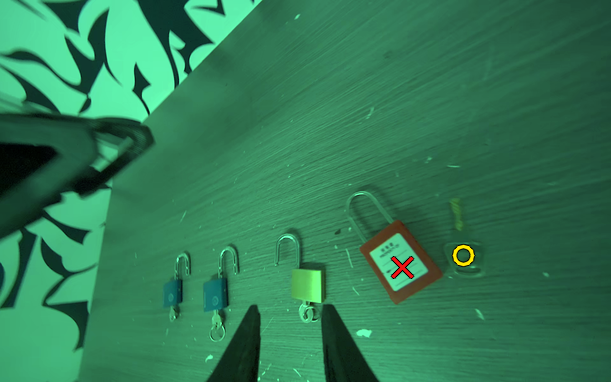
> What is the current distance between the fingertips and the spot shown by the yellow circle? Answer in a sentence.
The distance from the fingertips to the spot shown by the yellow circle is 135 mm.
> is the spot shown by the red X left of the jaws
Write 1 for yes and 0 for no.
0
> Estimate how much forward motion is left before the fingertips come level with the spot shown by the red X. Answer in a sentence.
Moving straight along its axis, the tool tip reaches the level of the spot shown by the red X after 54 mm.
